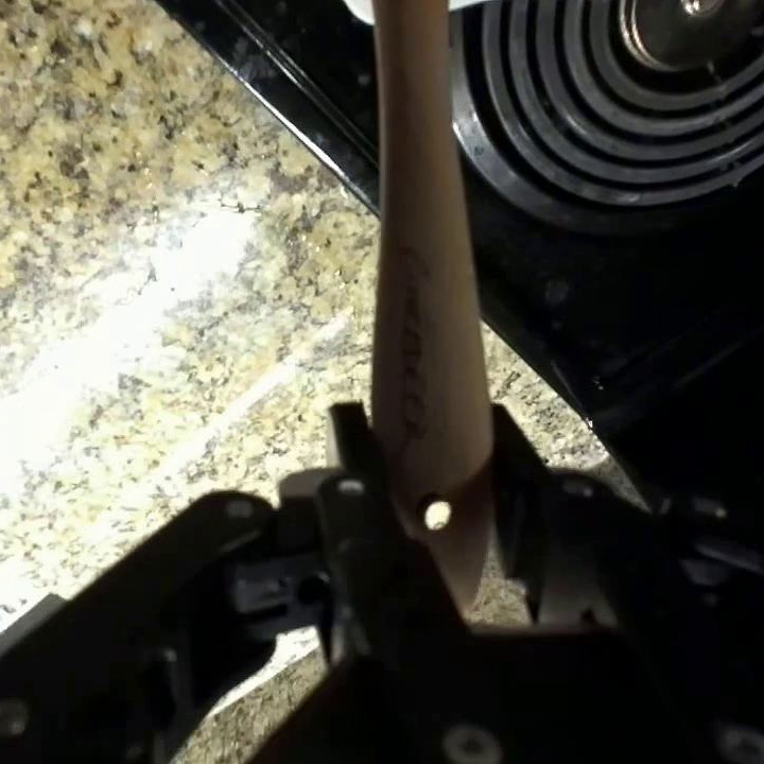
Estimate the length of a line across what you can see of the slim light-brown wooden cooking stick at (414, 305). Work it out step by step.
Physical size: about 2.0 cm
Edge pixels: (376, 305), (479, 305)
Apparent size = 479 - 376 = 103 px
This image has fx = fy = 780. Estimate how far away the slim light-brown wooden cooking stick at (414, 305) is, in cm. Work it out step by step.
Distance = focal length * physical size / apparent size = 780 * 2.0 / 103 = 15.1 cm
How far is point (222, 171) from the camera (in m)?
0.425
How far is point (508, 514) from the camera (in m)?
0.140
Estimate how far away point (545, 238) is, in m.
0.408
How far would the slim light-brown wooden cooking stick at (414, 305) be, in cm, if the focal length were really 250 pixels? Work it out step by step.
Distance = focal length * physical size / apparent size = 250 * 2.0 / 103 = 4.9 cm
